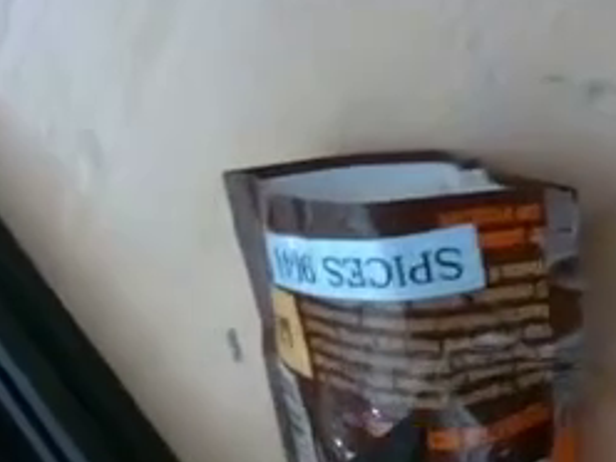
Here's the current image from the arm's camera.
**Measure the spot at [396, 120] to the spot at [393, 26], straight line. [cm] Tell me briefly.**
About 1.6 cm apart.

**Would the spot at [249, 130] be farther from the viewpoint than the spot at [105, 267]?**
no

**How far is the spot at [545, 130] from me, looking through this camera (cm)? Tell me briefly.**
Somewhere near 12.5 cm.

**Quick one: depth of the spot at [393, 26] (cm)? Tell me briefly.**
Depth: 14.2 cm.

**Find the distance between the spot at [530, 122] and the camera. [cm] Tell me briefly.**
Looks like 12.7 cm.

